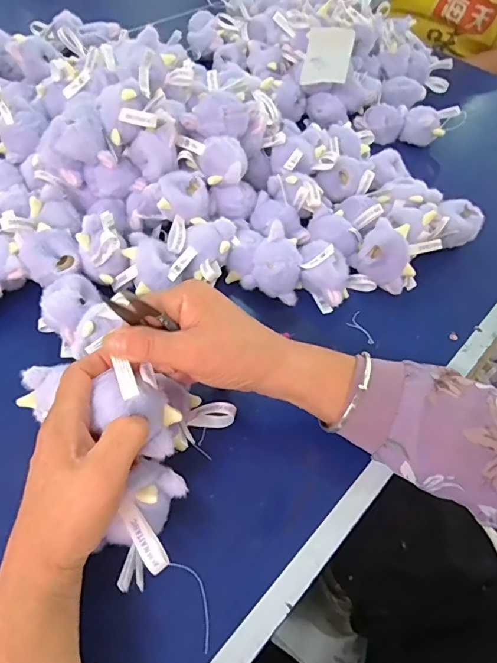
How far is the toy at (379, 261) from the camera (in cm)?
46.9
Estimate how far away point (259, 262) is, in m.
0.428
